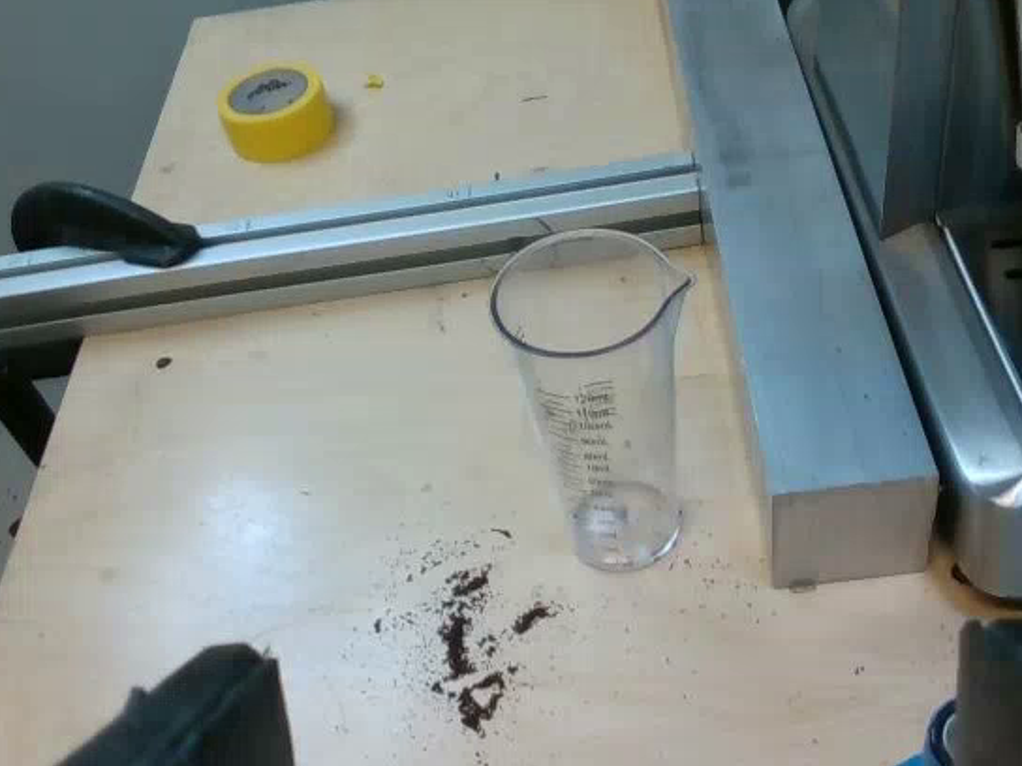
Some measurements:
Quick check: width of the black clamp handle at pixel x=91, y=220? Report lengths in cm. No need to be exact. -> It's about 3 cm across.
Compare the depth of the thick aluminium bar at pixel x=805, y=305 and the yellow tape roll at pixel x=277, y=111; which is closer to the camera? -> The thick aluminium bar is in front.
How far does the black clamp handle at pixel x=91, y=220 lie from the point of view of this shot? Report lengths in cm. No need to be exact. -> 50 cm from the camera.
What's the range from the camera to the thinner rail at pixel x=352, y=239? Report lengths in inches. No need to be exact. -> Depth: 20 in.
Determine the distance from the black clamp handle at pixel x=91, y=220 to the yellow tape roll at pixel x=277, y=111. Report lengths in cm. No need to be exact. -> Roughly 12 cm in a straight line.
